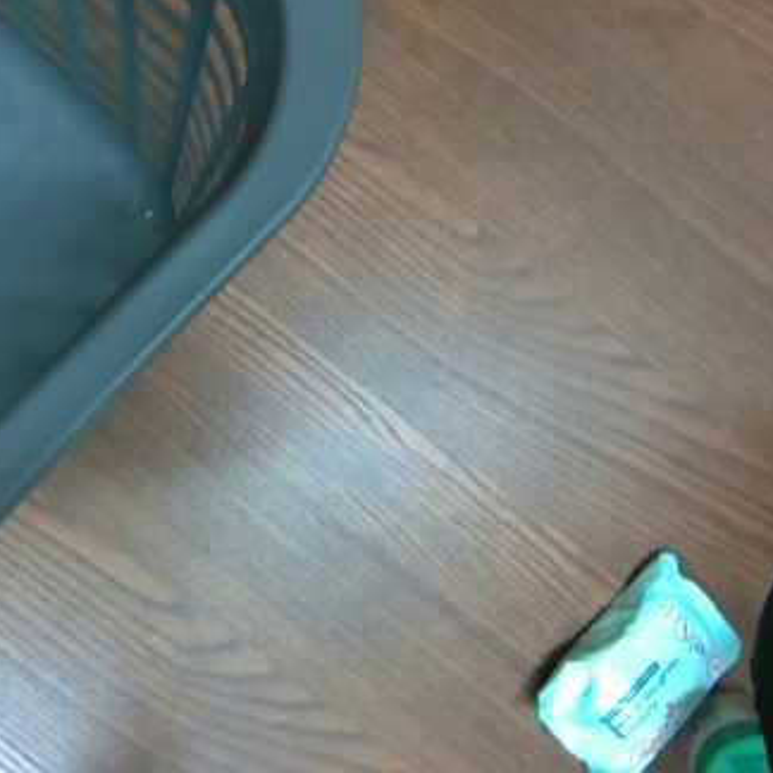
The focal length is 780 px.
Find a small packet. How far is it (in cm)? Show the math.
Position in the image: (650, 657)
Opposite edges: (591, 625), (690, 714)
Apparent size = √((690 - 591)² + (714 - 625)²) = 133 px
True size ≈ 7.4 cm
Depth = focal length × true size / apparent size = 780 × 7.4 / 133 = 43.4 cm
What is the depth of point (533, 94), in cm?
48.7
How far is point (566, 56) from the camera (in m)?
0.491
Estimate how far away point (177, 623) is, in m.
0.445
